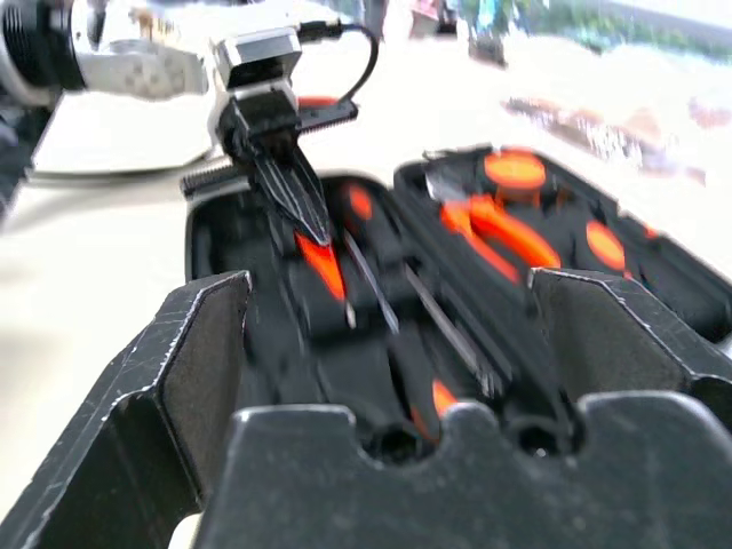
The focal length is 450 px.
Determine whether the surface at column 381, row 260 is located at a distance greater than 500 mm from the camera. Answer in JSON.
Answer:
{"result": false}
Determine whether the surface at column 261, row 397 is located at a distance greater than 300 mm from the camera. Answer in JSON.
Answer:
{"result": false}
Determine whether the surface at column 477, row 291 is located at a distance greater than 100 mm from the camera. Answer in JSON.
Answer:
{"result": true}
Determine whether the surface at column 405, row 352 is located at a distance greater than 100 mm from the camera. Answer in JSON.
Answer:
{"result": true}
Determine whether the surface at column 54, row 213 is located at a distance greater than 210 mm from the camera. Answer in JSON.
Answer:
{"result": true}
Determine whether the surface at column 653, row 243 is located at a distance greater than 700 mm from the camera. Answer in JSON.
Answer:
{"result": false}
